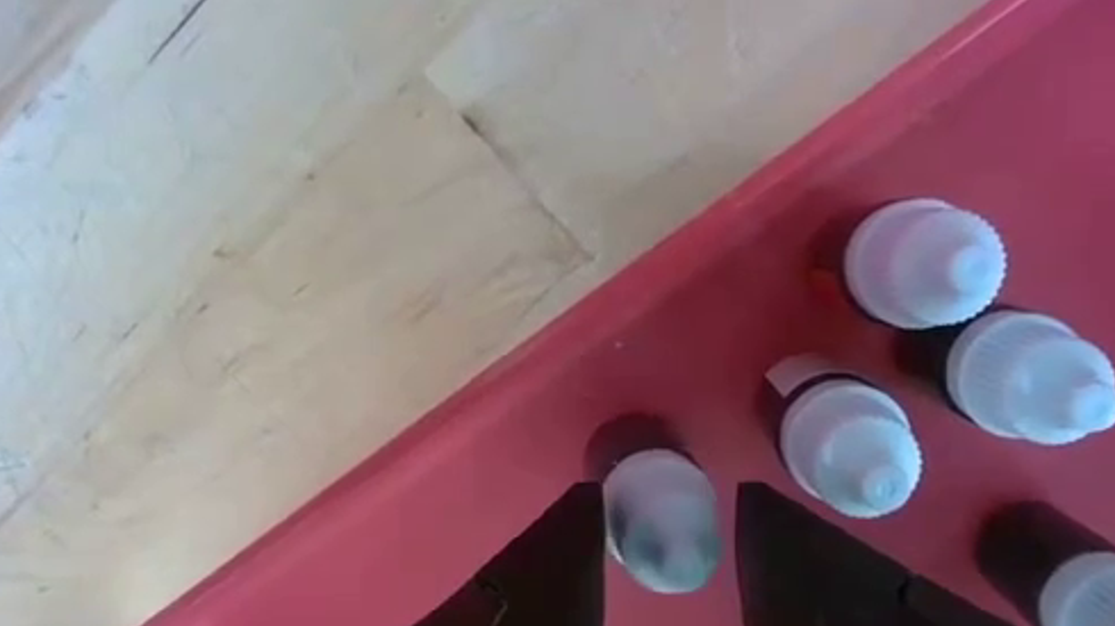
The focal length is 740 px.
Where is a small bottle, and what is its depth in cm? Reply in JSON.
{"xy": [847, 438], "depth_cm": 9.6}
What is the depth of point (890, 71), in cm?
12.6
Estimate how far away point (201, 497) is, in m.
0.148
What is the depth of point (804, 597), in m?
0.082
